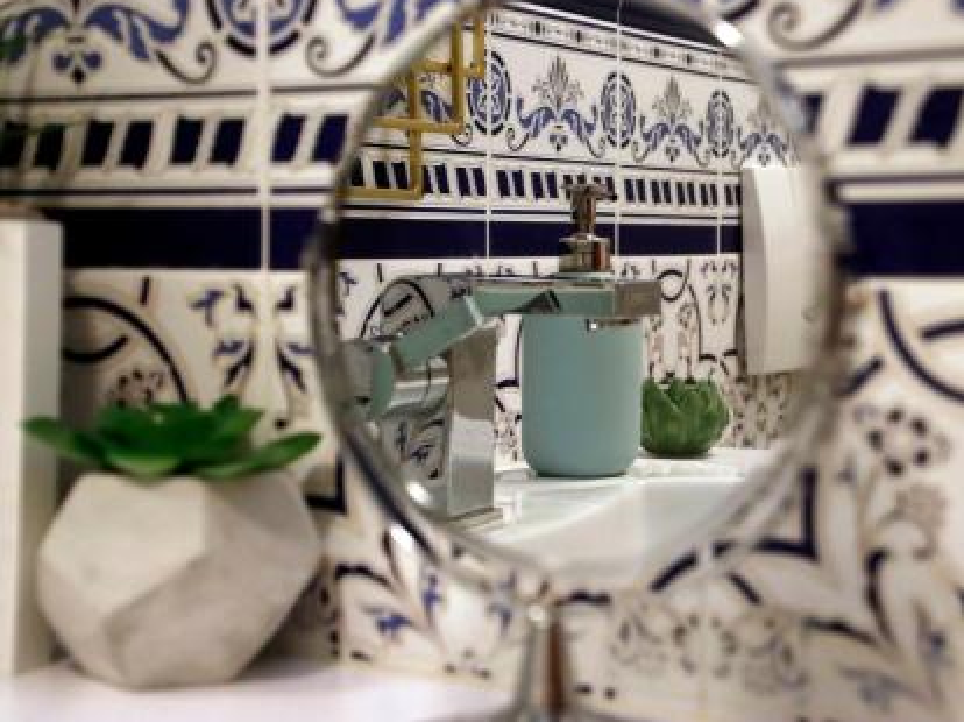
Is the chrome mirror frame more in the foreground than the spot at (87,126)?
Answer: yes
Is it more than 100 cm from the camera to the faceted white planter?
Answer: no
Find the real distance, not the image one, between the faceted white planter at (175,574) and the spot at (138,94). Roughly is fine.
Answer: about 17 cm
From this vantage point, how far off is the round mirror? Roughly is fine.
Answer: about 73 cm
